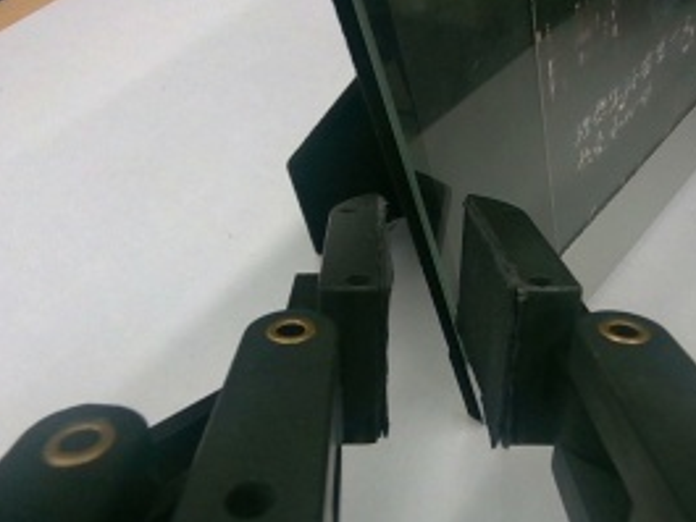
[request] Tell me the distance from the camera to pixel x=355, y=494. Give it in millimetres. Format: JSON
[reply] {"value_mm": 143}
[request] Tell me the distance from the camera to pixel x=164, y=51. Give it in millimetres. Format: JSON
[reply] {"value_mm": 297}
[request] Tell me the distance from the camera to pixel x=284, y=261. Give it in millimetres. Format: JSON
[reply] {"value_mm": 196}
[request] Tell me the distance from the camera to pixel x=153, y=281. Give it in millimetres. Format: JSON
[reply] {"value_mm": 201}
